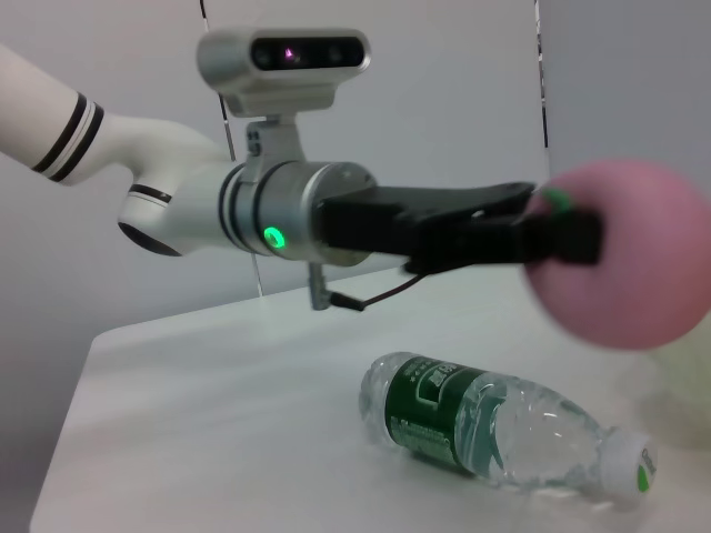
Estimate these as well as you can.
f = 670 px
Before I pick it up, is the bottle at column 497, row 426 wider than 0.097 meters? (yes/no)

No.

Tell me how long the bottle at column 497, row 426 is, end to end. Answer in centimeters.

Roughly 17.7 centimeters.

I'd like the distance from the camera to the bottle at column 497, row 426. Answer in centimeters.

Roughly 36.6 centimeters.

